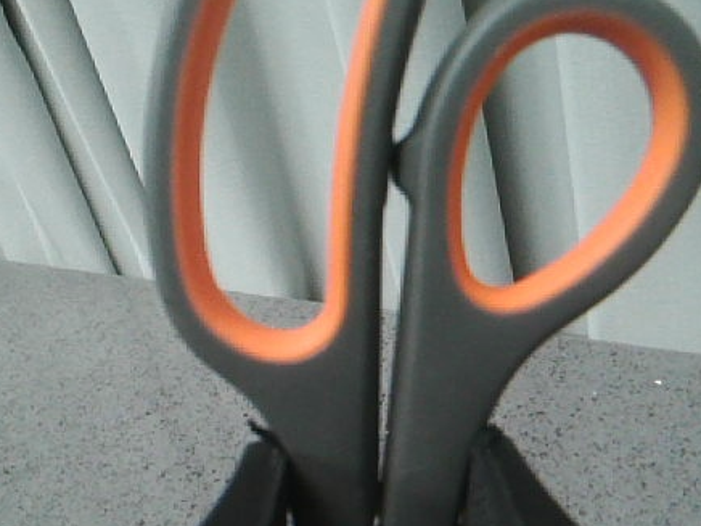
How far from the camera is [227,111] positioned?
504mm

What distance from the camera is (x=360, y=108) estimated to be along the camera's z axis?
4.64 inches

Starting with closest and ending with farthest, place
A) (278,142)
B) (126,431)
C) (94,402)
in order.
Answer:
1. (126,431)
2. (94,402)
3. (278,142)

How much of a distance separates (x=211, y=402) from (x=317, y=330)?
339mm

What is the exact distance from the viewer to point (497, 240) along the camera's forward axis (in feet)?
1.463

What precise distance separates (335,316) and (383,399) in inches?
11.84

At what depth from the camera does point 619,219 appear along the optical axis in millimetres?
126

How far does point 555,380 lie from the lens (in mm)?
403

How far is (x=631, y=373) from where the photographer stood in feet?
1.297

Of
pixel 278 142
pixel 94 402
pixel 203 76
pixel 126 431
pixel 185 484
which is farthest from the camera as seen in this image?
pixel 278 142

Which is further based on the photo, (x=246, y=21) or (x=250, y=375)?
(x=246, y=21)

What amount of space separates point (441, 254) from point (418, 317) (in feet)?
0.036

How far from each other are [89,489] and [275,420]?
314 mm

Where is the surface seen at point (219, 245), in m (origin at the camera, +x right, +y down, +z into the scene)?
(-0.092, -0.012, 0.559)

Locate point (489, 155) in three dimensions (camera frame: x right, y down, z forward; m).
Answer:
(0.076, -0.059, 0.429)

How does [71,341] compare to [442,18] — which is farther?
[71,341]

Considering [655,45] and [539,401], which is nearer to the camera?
[655,45]

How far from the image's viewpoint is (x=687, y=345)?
0.406 metres

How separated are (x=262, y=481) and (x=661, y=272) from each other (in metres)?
0.340

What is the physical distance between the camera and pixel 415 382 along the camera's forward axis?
0.125 meters

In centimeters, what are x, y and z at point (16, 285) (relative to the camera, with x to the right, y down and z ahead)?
(-27.5, 1.9, 66.4)

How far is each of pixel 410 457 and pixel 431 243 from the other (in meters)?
0.035

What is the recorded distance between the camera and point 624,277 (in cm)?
12.8
